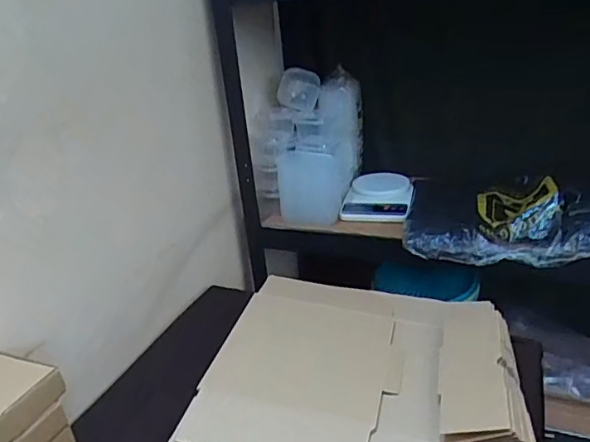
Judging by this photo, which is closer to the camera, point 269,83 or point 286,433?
point 286,433

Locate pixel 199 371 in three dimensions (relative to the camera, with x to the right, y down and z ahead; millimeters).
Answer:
(-162, 254, 905)

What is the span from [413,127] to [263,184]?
325 mm

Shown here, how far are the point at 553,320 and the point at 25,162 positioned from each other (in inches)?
41.01

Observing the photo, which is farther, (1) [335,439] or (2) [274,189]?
(2) [274,189]

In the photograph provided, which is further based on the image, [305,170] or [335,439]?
[305,170]

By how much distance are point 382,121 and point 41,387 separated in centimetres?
80.0

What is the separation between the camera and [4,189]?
24.64 inches

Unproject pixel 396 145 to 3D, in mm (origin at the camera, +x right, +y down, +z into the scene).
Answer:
(227, -170, 1197)

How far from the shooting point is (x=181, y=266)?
89.5 centimetres

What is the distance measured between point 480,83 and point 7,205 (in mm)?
683

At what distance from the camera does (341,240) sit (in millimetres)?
980

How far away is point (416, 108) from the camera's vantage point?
0.979m

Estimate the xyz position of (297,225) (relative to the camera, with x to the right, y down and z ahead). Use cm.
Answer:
(0.6, 0.9, 102.2)

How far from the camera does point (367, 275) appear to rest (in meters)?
1.035

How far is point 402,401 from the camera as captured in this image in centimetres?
61.3

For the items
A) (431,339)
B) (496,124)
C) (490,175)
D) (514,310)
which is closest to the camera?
(431,339)

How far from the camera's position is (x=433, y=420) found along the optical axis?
0.593 m

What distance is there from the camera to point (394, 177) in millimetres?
1082

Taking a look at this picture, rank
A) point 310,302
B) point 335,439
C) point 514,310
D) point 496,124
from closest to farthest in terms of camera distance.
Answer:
point 335,439, point 310,302, point 496,124, point 514,310

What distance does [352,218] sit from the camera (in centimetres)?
101.4

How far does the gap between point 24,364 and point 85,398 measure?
0.202 m

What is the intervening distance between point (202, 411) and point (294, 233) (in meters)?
0.488
